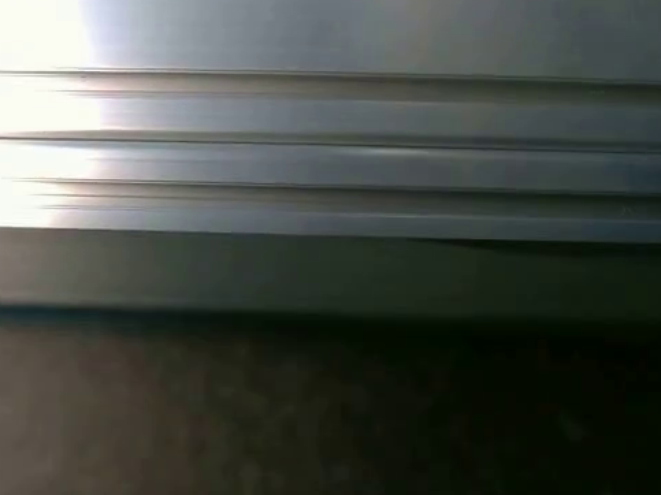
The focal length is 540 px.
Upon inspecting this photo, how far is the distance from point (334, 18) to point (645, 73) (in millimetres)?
118

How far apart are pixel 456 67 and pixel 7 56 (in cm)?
17.1

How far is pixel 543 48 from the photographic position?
0.663 feet

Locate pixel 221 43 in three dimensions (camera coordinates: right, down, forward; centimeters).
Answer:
(-4.0, -7.6, 19.4)

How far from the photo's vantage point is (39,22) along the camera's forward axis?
0.193 m

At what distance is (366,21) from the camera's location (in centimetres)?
19.4

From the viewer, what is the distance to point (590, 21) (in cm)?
20.1

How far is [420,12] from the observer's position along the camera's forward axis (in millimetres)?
194

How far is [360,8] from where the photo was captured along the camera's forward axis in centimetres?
19.3

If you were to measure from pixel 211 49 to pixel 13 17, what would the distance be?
3.04 inches

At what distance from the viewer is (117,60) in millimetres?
195

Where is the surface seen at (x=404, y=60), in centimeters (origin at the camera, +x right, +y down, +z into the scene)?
(2.7, -6.9, 19.9)

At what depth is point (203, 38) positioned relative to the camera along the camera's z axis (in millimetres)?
194

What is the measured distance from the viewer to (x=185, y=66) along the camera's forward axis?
0.642 ft

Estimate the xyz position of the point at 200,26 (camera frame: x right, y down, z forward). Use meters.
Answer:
(-0.048, -0.081, 0.193)
